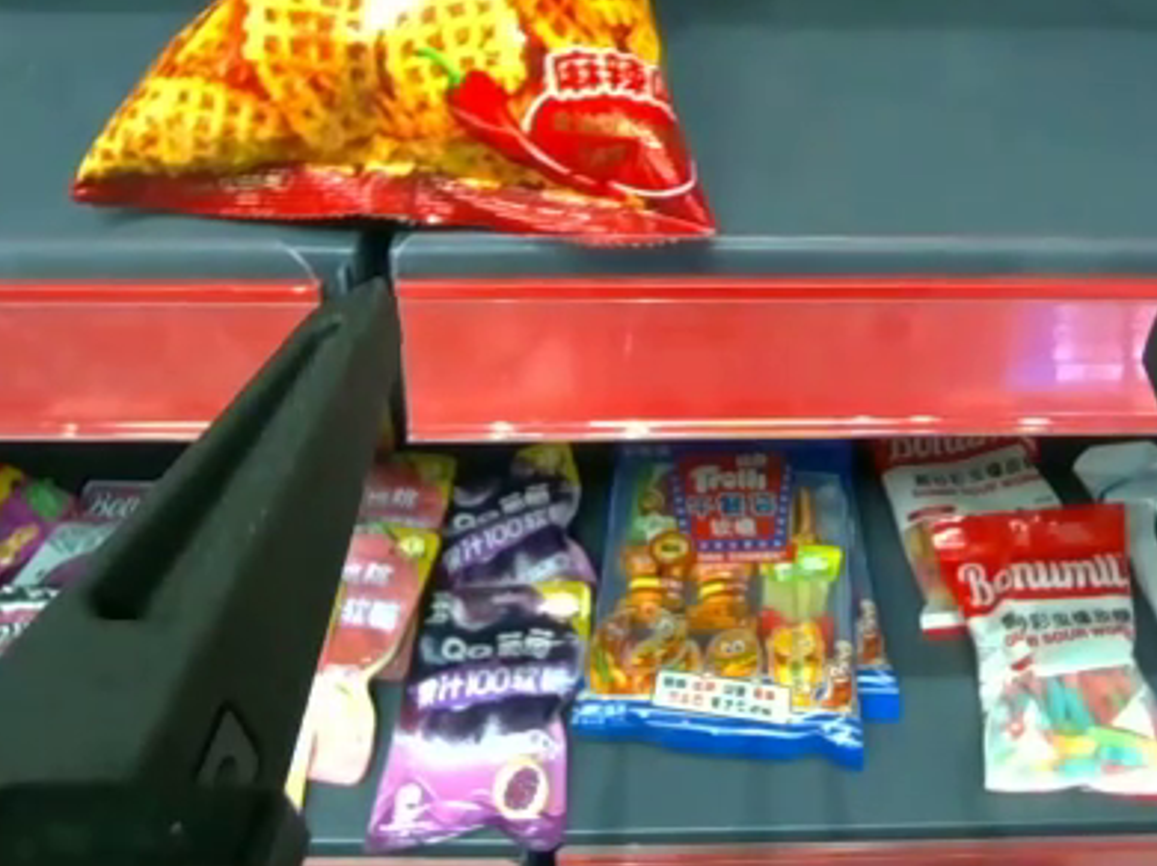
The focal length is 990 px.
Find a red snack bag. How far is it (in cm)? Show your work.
Position in the image: (1036, 564)
Endpoints: (1034, 510), (1095, 791)
Span in pixels = √((1095 - 1034)² + (791 - 510)²) = 288 px
Actual span ≈ 16.7 cm
Distance = focal length × actual span / span in pixels = 990 × 16.7 / 288 = 57.4 cm
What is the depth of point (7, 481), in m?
0.657
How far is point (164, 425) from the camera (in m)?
0.244
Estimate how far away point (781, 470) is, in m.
0.644
